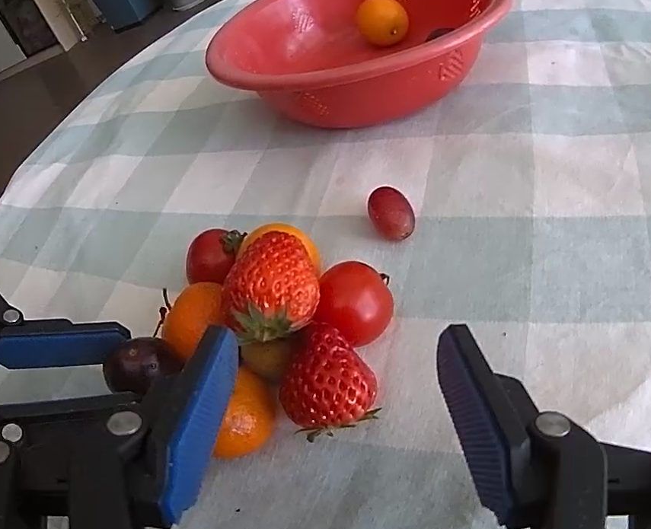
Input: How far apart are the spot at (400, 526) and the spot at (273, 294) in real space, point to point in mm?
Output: 89 millimetres
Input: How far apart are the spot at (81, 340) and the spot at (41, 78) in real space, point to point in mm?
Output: 3082 millimetres
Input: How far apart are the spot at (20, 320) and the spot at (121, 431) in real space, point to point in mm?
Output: 111 millimetres
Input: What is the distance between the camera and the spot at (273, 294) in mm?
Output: 153 millimetres
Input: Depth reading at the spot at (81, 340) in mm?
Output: 160 millimetres
